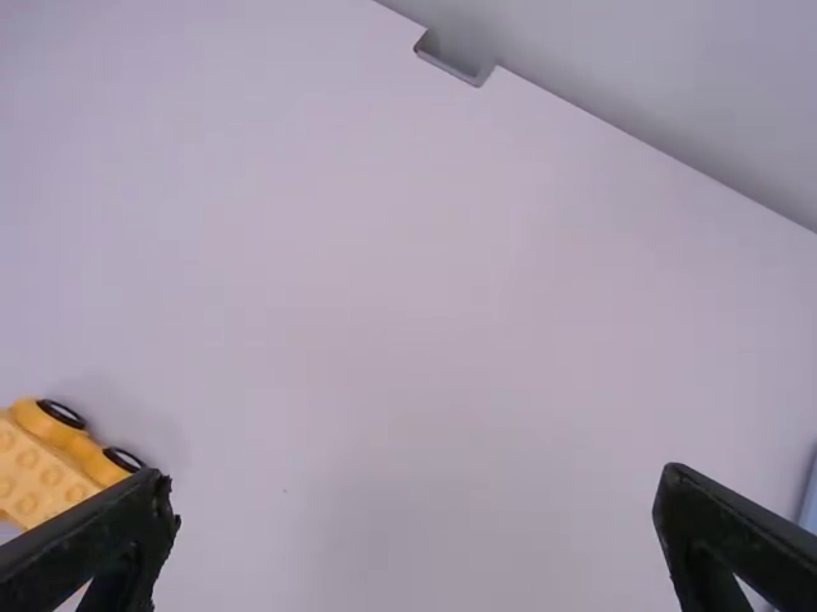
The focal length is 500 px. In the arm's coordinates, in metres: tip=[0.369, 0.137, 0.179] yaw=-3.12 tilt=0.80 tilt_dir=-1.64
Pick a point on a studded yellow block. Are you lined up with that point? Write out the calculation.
Studded yellow block: at (52, 464)
Spot straight below the gripper: (381, 492)
Offset right in the picture ≈ -0.170 m
Offset up in the picture ≈ 0.014 m
Picture right, in the arm's axes = (cos(yaw), sin(yaw)) = (cos(-3.12), sin(-3.12)) = (-1.000, -0.022)
Picture up, in the arm's axes = (-sin(yaw), cos(yaw)) = (0.022, -1.000)
Move = offset right × picture right + offset up × picture up = -0.170 × (-1.000, -0.022) + 0.014 × (0.022, -1.000) = (0.170, -0.010) m
Target = tip + move = (0.369, 0.137) + (0.170, -0.010) = (0.539, 0.127) m
Length of the move = √(0.170² + (-0.010)²) = 0.170 m
Lined up (within 0.02 m)? 0.170 ≥ 0.02, so no
